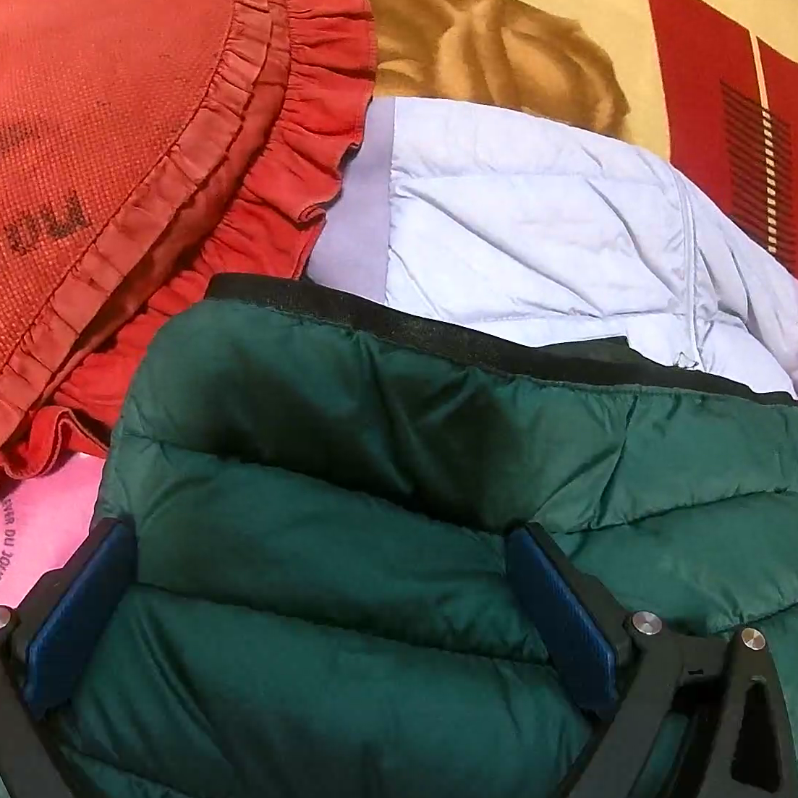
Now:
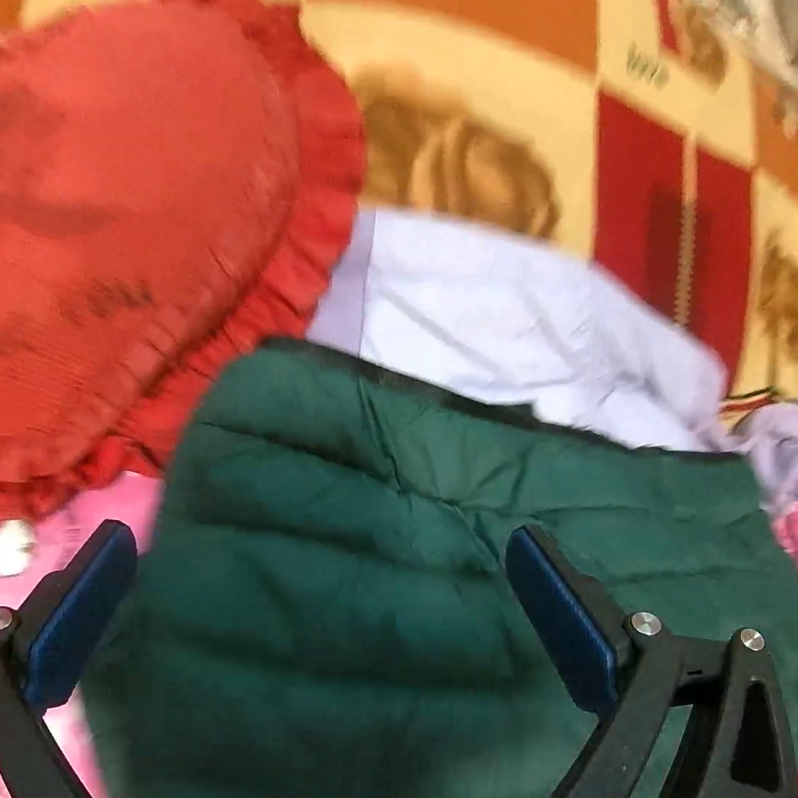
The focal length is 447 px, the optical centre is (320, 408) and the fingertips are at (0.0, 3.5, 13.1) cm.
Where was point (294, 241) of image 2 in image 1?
[288, 140]
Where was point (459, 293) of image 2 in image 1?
[514, 193]
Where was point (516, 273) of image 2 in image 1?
[586, 168]
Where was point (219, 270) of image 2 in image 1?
[180, 177]
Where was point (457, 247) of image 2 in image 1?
[507, 137]
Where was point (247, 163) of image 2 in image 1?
[213, 49]
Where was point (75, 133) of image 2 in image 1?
out of view
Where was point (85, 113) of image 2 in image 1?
[9, 33]
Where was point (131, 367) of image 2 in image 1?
[63, 313]
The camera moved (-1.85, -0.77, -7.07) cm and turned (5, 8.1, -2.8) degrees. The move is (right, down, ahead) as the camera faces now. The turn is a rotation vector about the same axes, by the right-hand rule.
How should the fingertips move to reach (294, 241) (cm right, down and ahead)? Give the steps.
Same point in image 1: (288, 140)
Lens distortion: too large to triangulate
Estimated depth ≈ 24.9 cm
Right of the camera ≈ -1.5 cm
Down from the camera ≈ -9.8 cm
From the fingertips = (right, down, depth) - fingertips = (-1.5, -9.8, 24.9) - (0.0, 3.5, 13.1) = (-1.5, -13.3, 11.8) cm
Between the fingers? no
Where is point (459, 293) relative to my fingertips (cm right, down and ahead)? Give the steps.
Same point in image 1: (514, 193)
Lens distortion: too large to triangulate
Estimated depth ≈ 26.3 cm
Right of the camera ≈ 8.6 cm
Down from the camera ≈ -7.2 cm
From the fingertips = (right, down, depth) - fingertips = (8.6, -7.2, 26.3) - (0.0, 3.5, 13.1) = (8.6, -10.7, 13.2) cm
Between the fingers? no
